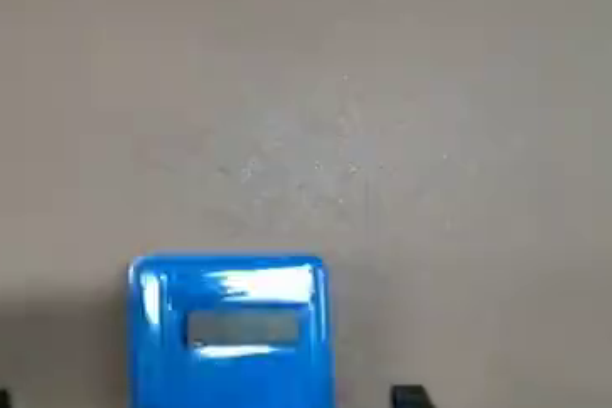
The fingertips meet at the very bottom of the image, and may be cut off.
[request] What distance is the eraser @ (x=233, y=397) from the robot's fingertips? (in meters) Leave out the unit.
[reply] 0.009
